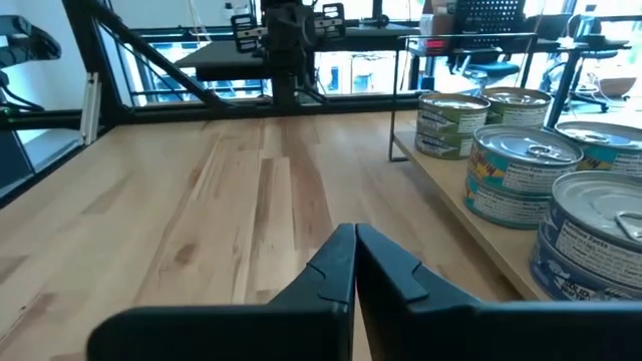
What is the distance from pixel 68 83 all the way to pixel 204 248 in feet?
10.888

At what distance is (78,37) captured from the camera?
0.617 meters

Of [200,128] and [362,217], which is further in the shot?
[200,128]

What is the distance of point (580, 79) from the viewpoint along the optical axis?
125.56 inches

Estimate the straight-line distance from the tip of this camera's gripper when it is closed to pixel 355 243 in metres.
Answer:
0.020

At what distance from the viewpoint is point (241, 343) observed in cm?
3.6

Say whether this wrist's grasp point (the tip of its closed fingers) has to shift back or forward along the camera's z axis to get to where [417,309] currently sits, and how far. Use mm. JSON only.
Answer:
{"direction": "back", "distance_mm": 53}

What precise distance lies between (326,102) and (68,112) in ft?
1.887

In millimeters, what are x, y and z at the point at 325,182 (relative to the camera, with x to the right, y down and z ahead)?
(-3, 0, 459)

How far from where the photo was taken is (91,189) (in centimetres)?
45.0

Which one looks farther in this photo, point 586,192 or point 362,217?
point 362,217

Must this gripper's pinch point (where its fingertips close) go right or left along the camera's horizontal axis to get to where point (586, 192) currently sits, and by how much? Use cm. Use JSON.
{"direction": "right", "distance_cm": 16.3}

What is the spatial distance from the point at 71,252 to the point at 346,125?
496mm

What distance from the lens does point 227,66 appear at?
3.679 ft

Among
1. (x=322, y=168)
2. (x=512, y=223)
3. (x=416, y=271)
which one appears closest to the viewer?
(x=416, y=271)

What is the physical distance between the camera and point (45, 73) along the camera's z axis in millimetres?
2652

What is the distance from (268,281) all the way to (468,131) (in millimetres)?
293

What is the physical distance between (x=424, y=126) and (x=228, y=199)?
27.1 centimetres

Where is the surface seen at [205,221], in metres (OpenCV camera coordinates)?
(-0.142, 0.046, 0.378)

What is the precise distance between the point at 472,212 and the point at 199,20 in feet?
11.172

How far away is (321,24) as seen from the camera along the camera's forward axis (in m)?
0.533

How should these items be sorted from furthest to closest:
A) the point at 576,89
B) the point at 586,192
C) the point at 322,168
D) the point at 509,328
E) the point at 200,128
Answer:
1. the point at 576,89
2. the point at 200,128
3. the point at 322,168
4. the point at 586,192
5. the point at 509,328

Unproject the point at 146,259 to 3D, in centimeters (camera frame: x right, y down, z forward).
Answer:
(-18.0, 7.7, 32.3)

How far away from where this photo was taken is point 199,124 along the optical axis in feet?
2.295

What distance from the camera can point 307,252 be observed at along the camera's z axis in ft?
1.086

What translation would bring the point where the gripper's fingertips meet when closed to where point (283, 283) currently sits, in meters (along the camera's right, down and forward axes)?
(-0.050, 0.073, 0.186)

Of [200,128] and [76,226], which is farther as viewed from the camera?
[200,128]
